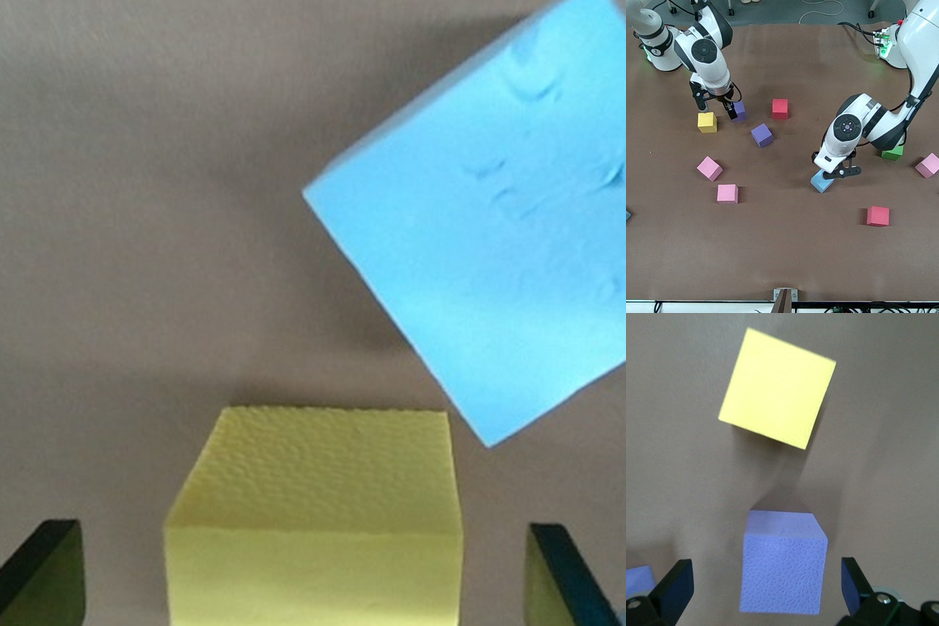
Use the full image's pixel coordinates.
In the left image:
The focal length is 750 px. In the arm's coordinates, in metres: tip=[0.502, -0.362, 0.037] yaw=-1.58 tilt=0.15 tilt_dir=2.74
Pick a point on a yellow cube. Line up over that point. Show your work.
Yellow cube: pixel (316, 575)
Where the gripper would land: (304, 565)
Offset right in the image ≈ 0.004 m
Offset up in the image ≈ 0.007 m
Image right, in the arm's axes = (cos(yaw), sin(yaw)) = (cos(-1.58), sin(-1.58)) = (-0.009, -1.000)
Image up, in the arm's axes = (-sin(yaw), cos(yaw)) = (1.000, -0.009)
Move = offset right × image right + offset up × image up = 0.004 × (-0.009, -1.000) + 0.007 × (1.000, -0.009) = (0.007, -0.004) m
Goal = tip + move = (0.502, -0.362) + (0.007, -0.004) = (0.509, -0.366) m
Distance to move = √(0.007² + (-0.004)²) = 0.008 m
Already lined up (within 0.02 m)? 0.008 < 0.02, so yes
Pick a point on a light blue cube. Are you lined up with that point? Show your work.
Light blue cube: pixel (538, 235)
Where the gripper would land: (304, 565)
Offset right in the image ≈ 0.045 m
Offset up in the image ≈ 0.075 m
Image right, in the arm's axes = (cos(yaw), sin(yaw)) = (cos(-1.58), sin(-1.58)) = (-0.009, -1.000)
Image up, in the arm's axes = (-sin(yaw), cos(yaw)) = (1.000, -0.009)
Move = offset right × image right + offset up × image up = 0.045 × (-0.009, -1.000) + 0.075 × (1.000, -0.009) = (0.075, -0.046) m
Goal = tip + move = (0.502, -0.362) + (0.075, -0.046) = (0.577, -0.408) m
Distance to move = √(0.075² + (-0.046)²) = 0.088 m
Lined up (within 0.02 m)? 0.088 ≥ 0.02, so no
